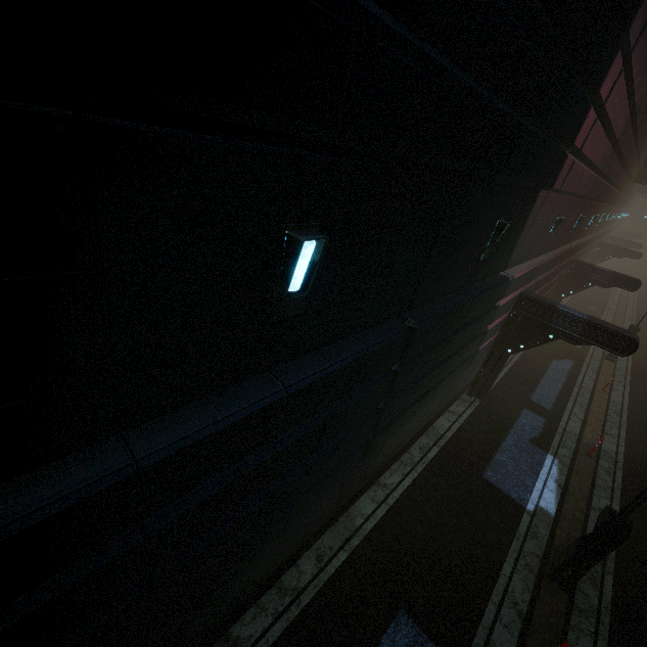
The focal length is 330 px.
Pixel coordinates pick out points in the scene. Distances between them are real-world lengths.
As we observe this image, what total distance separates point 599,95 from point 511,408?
36.9 ft

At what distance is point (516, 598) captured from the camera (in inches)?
300

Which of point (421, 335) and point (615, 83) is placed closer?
point (421, 335)

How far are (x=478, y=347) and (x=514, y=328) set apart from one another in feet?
7.85

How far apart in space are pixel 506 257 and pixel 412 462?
6.77 meters

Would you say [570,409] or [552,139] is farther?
[570,409]

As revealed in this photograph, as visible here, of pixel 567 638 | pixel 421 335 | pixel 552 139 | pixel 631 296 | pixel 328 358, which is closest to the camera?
pixel 328 358

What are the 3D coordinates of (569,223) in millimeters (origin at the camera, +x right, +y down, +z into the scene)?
(10554, -4268, 13975)

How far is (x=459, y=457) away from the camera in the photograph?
11.0m

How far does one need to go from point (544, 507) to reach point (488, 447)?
2.27 metres

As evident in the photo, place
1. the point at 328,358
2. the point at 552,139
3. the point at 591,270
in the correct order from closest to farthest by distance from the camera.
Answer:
the point at 328,358 → the point at 552,139 → the point at 591,270

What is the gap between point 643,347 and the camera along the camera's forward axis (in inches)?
924

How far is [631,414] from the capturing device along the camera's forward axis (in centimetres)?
1544

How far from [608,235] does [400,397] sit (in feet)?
164

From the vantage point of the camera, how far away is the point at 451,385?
1196 centimetres

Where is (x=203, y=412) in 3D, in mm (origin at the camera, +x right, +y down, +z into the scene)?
(-1092, 818, 2997)

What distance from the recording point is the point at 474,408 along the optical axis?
13.5m

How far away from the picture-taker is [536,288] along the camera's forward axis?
14.6 meters

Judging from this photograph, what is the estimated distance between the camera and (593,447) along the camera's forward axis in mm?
12817

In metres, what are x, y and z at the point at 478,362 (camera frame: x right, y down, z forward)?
(6.74, 1.70, 14.14)

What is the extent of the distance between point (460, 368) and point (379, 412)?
5051mm

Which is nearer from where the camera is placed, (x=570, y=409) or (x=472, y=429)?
(x=472, y=429)

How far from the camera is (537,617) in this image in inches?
289
